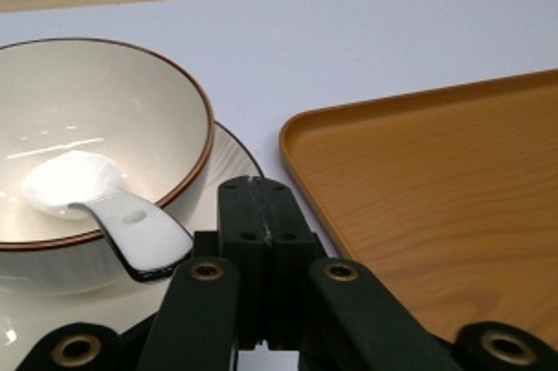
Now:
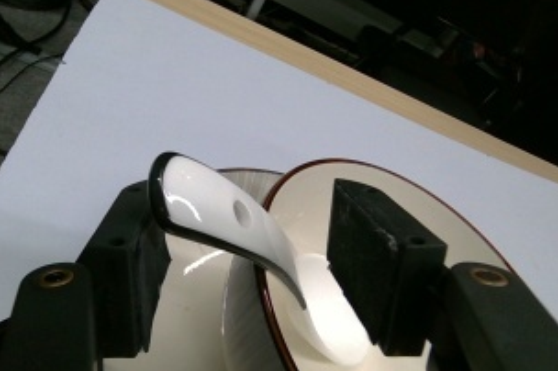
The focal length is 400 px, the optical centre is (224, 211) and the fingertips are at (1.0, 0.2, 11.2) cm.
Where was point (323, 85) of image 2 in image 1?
[110, 4]
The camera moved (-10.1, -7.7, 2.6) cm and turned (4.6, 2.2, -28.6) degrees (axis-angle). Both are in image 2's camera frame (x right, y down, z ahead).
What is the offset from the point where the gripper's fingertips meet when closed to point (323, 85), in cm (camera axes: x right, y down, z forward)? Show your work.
Match in image 1: (110, 4)
Lens distortion: small
Corrected for the turn = (110, 4) rotated by (-4.6, -2.2, 28.6) degrees = (201, 9)
Parallax in x = 201 - 323 = -122 px
Pixels from centre = 201 - 224 = -23 px
Depth = (focal length × move right - pixels from centre × move ahead) / parallax = (400 × (-10.1) - (-23) × 2.6) / (-122) = (-4040 - (-59.8)) / (-122) = -3980.2 / (-122) = 32.6 cm
Right of the camera = (x - centre x) × depth / focal length = (323 - 224) × 32.6 / 400 = 8.1 cm
Down from the camera = (y - centre y) × depth / focal length = (85 - 211) × 32.6 / 400 = -10.3 cm
Offset = (right, down, depth) - fingertips = (8.1, -10.3, 32.6) - (1.0, 0.2, 11.2) = (7.1, -10.5, 21.4) cm
Is that point where the fingertips would close? no
